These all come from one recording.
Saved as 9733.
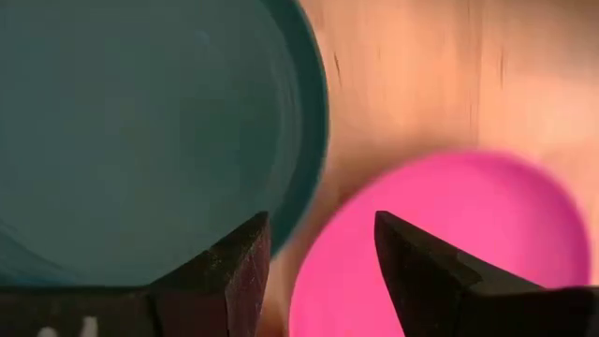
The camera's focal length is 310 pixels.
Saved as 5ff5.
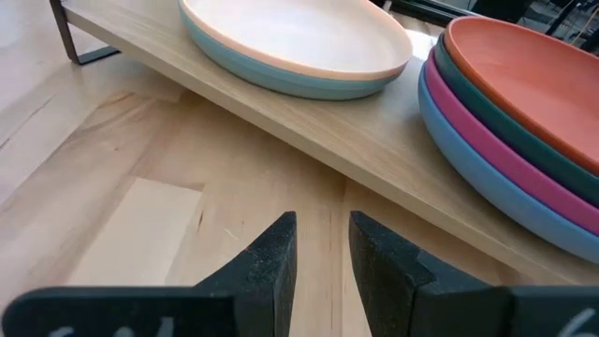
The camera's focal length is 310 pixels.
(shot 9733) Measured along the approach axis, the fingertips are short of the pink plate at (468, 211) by 8.0 cm.
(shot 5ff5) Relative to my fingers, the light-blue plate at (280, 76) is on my left.
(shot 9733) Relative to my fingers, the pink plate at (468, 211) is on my right.
